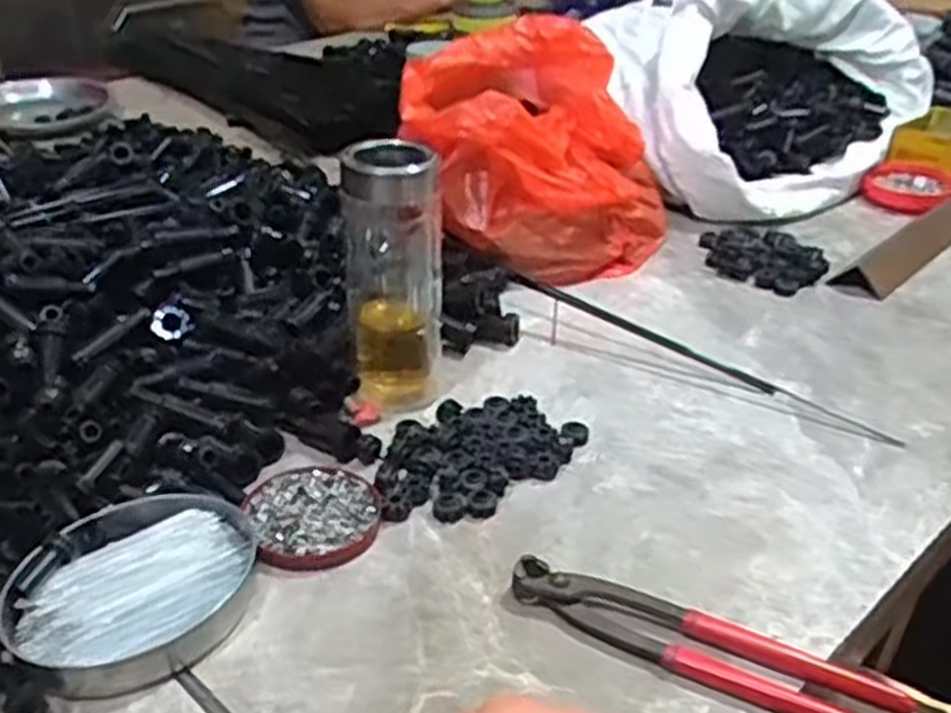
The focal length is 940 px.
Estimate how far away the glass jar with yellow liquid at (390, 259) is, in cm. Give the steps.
Edges: (385, 138), (401, 412)
Actual span ≈ 18.6 cm
Span in pixels = √((401 - 385)² + (412 - 138)²) = 274 px
Depth = focal length · actual span / span in pixels = 940 · 18.6 / 274 = 63.8 cm
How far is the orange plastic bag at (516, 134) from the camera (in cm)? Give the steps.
Edges: (484, 30), (577, 284)
Actual span ≈ 25.5 cm
Span in pixels = √((577 - 484)² + (284 - 30)²) = 270 px
Depth = focal length · actual span / span in pixels = 940 · 25.5 / 270 = 88.8 cm
